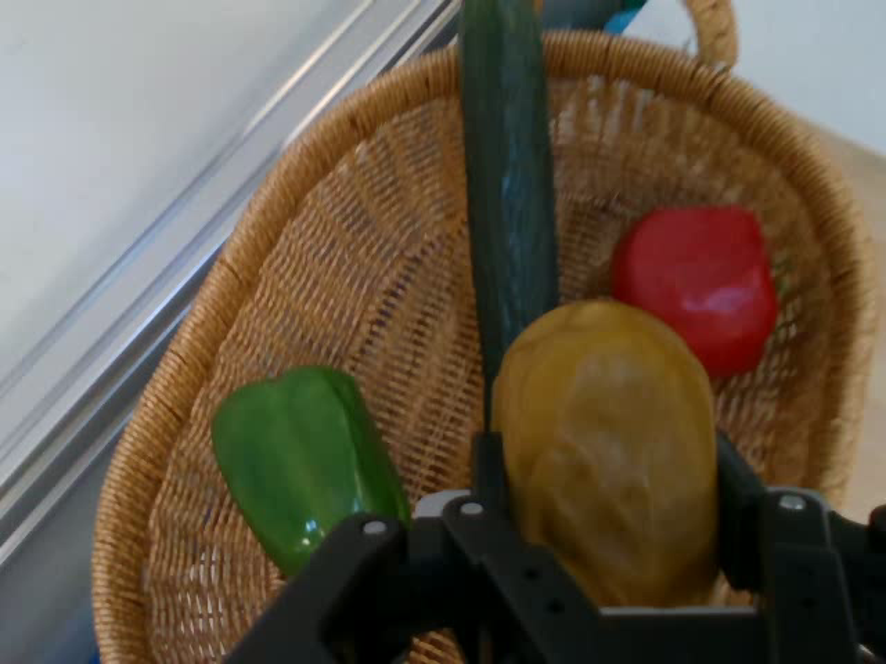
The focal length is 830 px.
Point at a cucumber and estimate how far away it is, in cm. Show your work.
Position in the image: (510, 180)
Endpoints: (468, 212), (554, 207)
Apparent size = sqrt((554 - 468)**2 + (212 - 207)**2) = 86 px
Actual size ~ 3.7 cm
Depth = focal length * actual size / apparent size = 830 * 3.7 / 86 = 35.7 cm
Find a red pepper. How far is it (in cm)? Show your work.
Position in the image: (697, 282)
Endpoints: (642, 220), (772, 330)
Apparent size = sqrt((772 - 642)**2 + (330 - 220)**2) = 170 px
Actual size ~ 6.8 cm
Depth = focal length * actual size / apparent size = 830 * 6.8 / 170 = 33.2 cm
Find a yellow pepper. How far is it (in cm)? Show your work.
Position in the image: (611, 450)
Endpoints: (504, 455), (716, 452)
Apparent size = sqrt((716 - 504)**2 + (455 - 452)**2) = 212 px
Actual size ~ 4.0 cm
Depth = focal length * actual size / apparent size = 830 * 4.0 / 212 = 15.7 cm
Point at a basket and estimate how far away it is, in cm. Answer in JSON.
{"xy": [180, 375], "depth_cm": 35.9}
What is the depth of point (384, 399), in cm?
40.5
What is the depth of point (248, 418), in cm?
33.8
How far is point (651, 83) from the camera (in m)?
0.390
